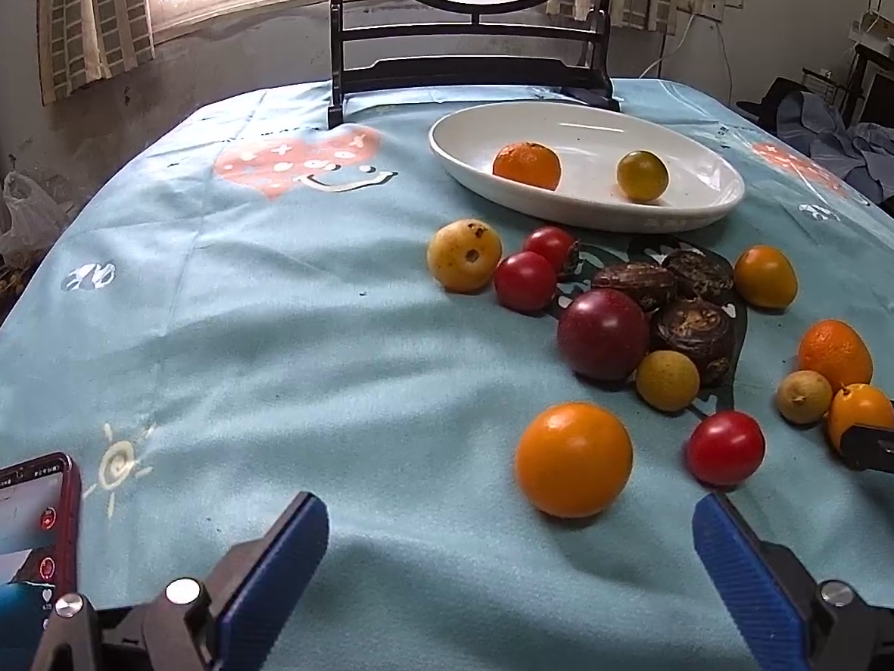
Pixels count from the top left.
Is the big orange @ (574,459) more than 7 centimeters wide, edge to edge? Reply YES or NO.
NO
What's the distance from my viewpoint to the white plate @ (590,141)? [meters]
About 0.426 meters.
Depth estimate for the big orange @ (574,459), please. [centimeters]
13.6 centimeters from the camera.
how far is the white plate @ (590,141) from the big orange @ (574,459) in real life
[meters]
The distance is about 0.389 meters.
